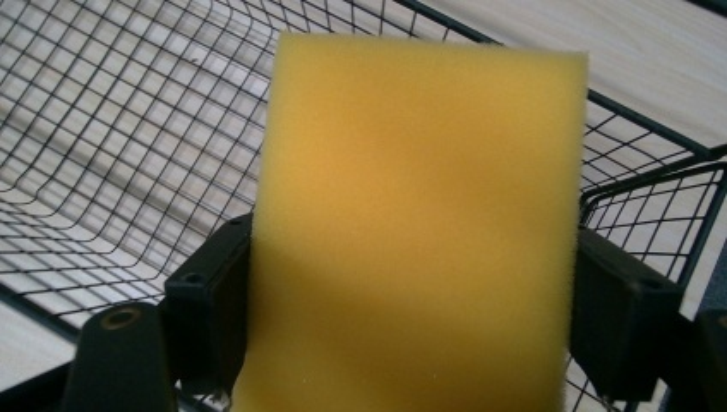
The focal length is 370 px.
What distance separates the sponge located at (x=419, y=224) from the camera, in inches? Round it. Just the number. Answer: 3
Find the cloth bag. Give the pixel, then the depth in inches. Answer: Not visible.
